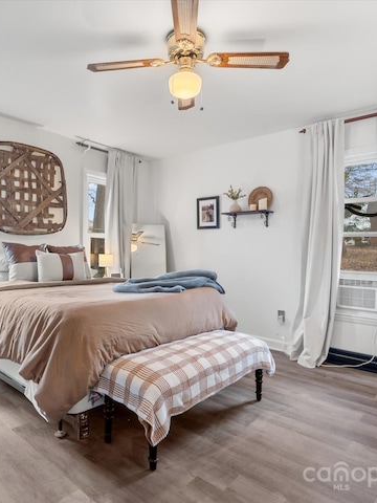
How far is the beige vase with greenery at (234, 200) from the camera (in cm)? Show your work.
Endpoints: (232, 185), (232, 212)
Real size ≈ 34.4 cm
Size in the image = 212 − 185 = 27 px
Focal length ≈ 330 px
Distance from the camera = focal length × real size / size in the image = 330 × 34.4 / 27 = 420.4 cm
